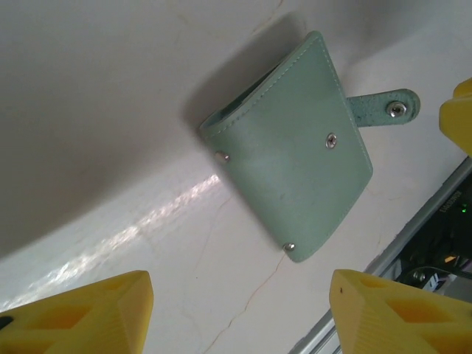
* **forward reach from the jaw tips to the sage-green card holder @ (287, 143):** 6.9 cm
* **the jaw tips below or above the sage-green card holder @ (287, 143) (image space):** below
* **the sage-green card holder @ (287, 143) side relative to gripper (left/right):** right
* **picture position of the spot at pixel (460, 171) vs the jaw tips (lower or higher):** higher
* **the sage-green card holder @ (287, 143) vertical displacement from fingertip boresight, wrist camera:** up by 2.4 cm
